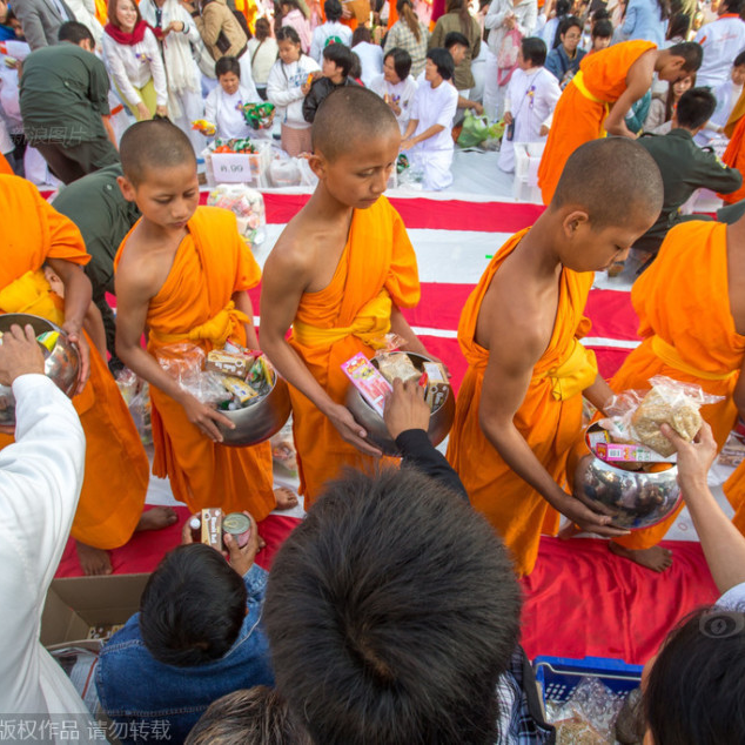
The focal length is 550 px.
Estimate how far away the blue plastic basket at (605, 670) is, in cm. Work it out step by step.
Opposite edges: (536, 679), (640, 682)
Physical size ≈ 34.9 cm
Size in the image = √((640 - 536)² + (682 - 679)²) = 104 px
Depth = focal length · physical size / size in the image = 550 · 34.9 / 104 = 184.6 cm
